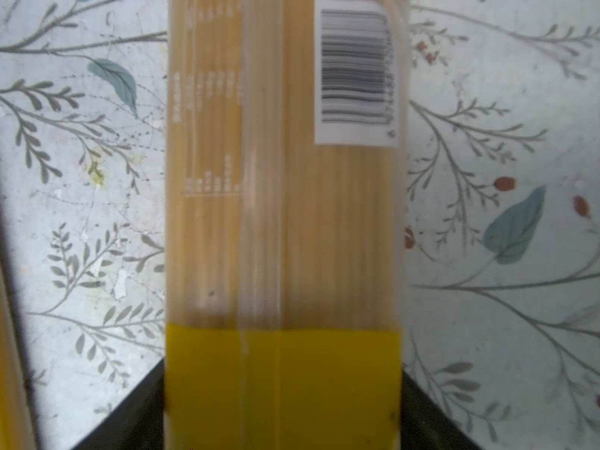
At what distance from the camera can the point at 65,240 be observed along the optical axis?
3.56 inches

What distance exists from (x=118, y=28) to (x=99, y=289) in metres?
0.097

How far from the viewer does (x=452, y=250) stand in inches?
4.09

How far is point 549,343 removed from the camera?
107mm

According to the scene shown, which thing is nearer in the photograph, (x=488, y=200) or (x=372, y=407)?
(x=372, y=407)

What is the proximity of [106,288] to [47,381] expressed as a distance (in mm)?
40

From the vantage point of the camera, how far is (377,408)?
0.068 meters

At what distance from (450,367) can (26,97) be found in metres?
0.193

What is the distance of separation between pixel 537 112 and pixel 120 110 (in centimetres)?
16.5

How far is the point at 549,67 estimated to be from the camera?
4.25 inches

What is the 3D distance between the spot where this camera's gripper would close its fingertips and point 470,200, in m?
0.095

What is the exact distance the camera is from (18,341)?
8.8 cm

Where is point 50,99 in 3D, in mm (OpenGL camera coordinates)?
(-99, 46, -90)

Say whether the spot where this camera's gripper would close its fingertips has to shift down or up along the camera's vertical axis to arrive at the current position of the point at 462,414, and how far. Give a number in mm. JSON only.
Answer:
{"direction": "down", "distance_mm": 19}

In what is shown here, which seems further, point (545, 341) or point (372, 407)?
point (545, 341)

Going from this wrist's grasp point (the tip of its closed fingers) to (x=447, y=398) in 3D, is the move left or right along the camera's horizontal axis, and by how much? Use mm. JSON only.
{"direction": "right", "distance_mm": 65}

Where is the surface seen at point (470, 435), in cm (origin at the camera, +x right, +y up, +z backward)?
(6.4, -7.5, -10.4)

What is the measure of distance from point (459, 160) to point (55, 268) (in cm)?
16.3

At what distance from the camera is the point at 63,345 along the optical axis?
0.090 m

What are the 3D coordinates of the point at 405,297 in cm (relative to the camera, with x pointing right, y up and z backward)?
(4.0, -2.6, -10.2)

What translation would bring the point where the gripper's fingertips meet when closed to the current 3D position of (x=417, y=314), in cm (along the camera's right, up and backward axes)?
(5.4, 1.6, -0.8)

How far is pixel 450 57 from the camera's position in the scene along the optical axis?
0.105m

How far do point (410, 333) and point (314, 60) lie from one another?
0.096 meters

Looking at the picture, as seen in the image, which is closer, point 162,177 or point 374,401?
point 374,401

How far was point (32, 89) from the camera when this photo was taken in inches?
3.52
